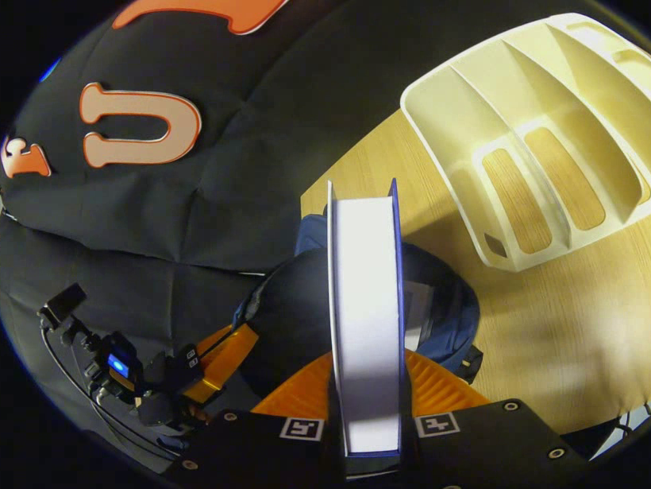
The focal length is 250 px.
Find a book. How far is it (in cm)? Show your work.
Location: (366, 307)
Endpoints: (330, 332), (405, 328)
Span in pixels = sqrt((405 - 330)^2 + (332 - 328)^2) = 75 px
Real span ≈ 3.8 cm
Distance from the camera = focal length * real span / span in pixels = 250 * 3.8 / 75 = 12.7 cm
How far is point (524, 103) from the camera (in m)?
0.249
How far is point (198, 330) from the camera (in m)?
0.683
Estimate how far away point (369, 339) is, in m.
0.120
